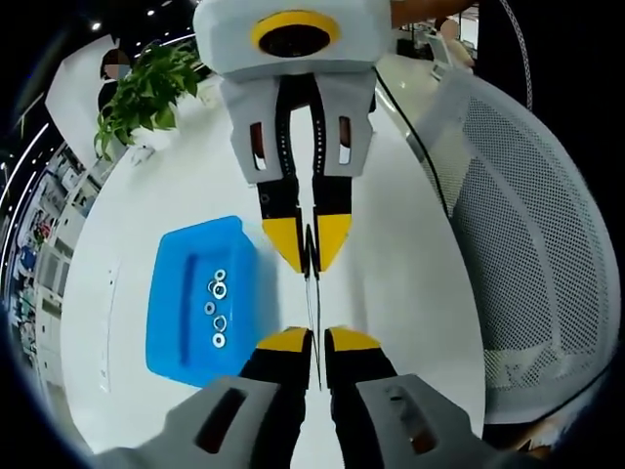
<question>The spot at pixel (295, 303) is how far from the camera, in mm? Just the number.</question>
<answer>198</answer>
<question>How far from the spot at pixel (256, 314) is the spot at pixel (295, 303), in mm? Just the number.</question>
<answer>44</answer>
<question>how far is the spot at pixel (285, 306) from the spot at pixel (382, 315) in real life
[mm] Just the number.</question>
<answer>95</answer>
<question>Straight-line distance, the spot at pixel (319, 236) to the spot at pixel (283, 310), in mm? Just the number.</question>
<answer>109</answer>
